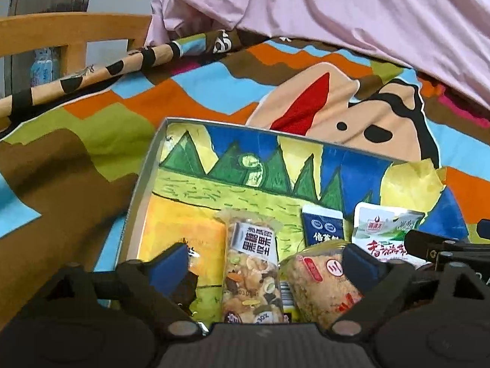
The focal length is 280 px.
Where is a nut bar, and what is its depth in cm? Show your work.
Pixel: (251, 276)
Endpoints: (224, 268), (278, 265)
Apparent size = √((278 - 224)² + (268 - 265)²) = 54 px
Physical size ≈ 3.5 cm
Distance from the camera = focal length × physical size / apparent size = 280 × 3.5 / 54 = 18.1 cm
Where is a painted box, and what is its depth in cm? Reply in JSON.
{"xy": [142, 181], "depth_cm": 21.1}
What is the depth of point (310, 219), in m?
0.262
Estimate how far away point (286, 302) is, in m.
0.194
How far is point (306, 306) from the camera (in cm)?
17.7
